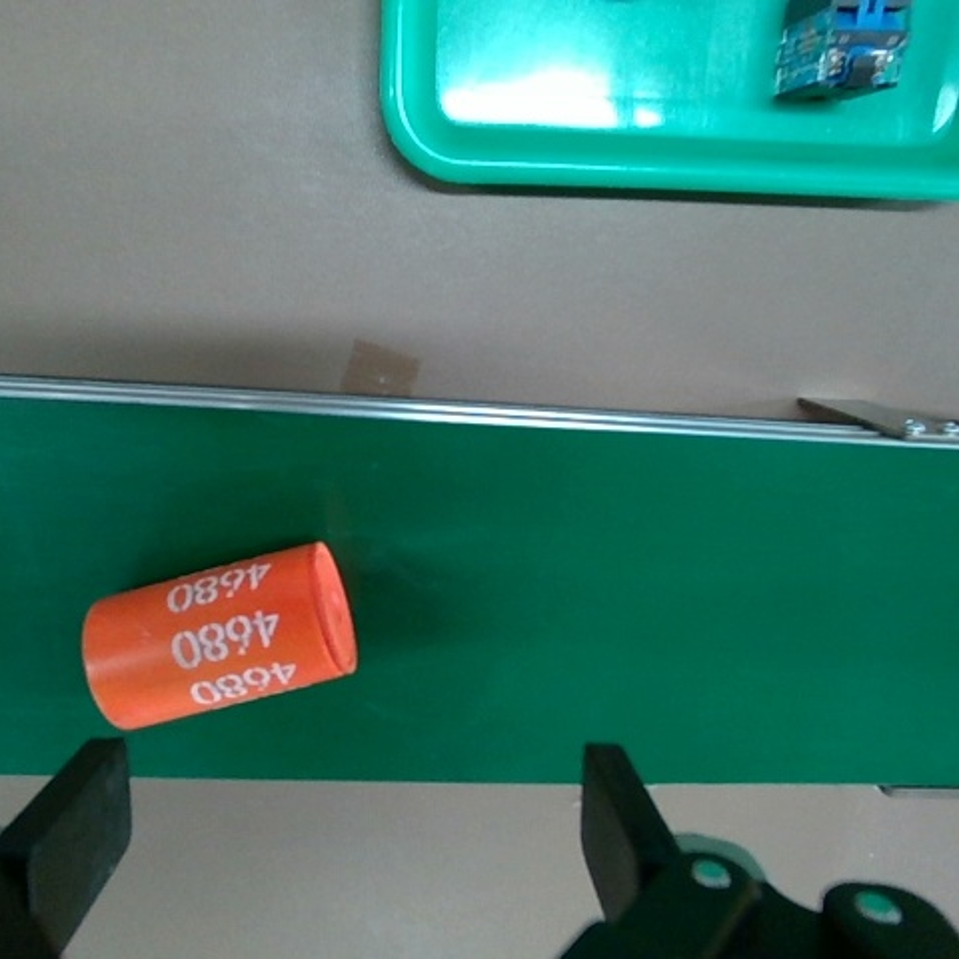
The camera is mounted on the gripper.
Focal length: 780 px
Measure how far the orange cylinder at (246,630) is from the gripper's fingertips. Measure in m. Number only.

0.091

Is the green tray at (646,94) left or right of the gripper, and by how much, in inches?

right 4.0

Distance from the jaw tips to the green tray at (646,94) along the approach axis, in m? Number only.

0.157

